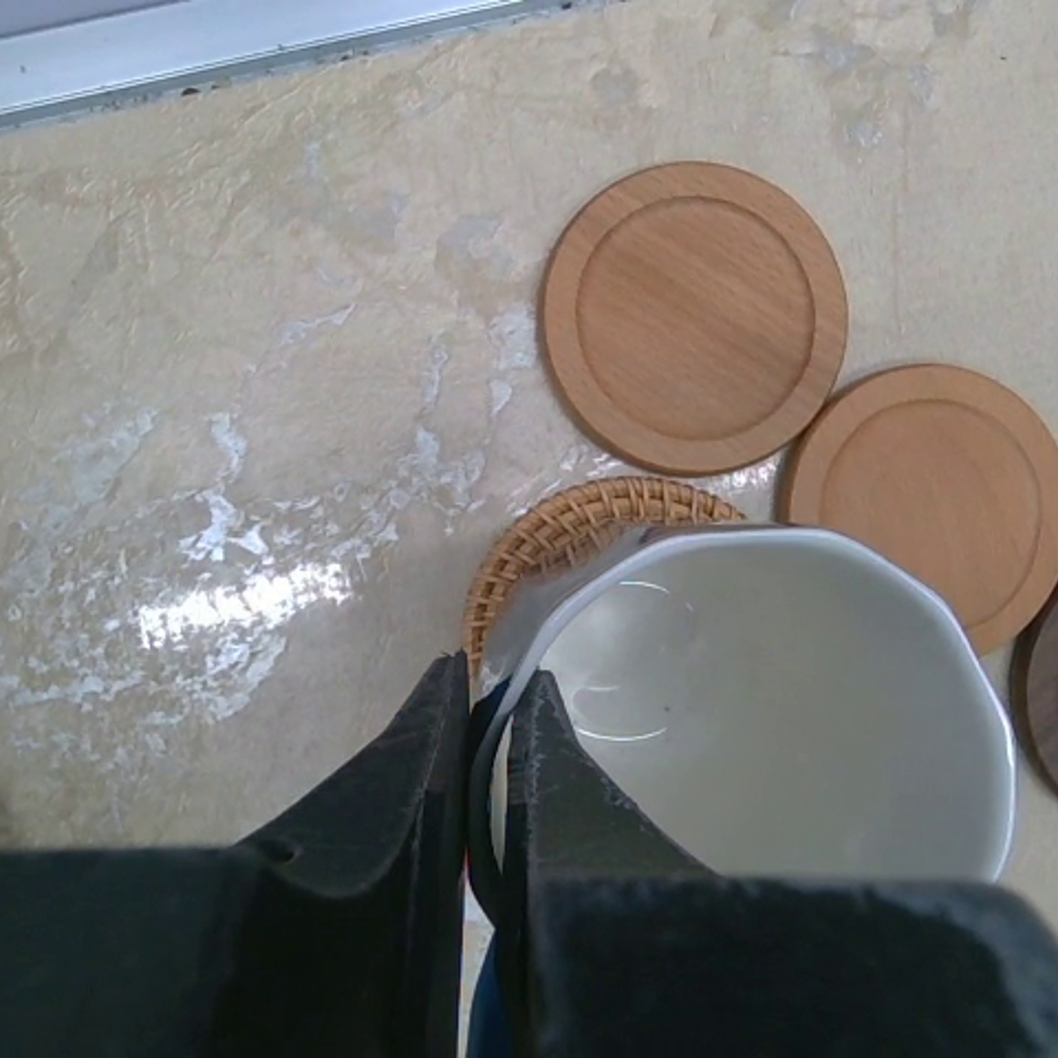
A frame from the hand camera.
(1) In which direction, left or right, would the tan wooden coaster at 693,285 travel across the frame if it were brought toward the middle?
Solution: left
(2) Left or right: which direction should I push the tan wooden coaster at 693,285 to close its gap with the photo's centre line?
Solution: left
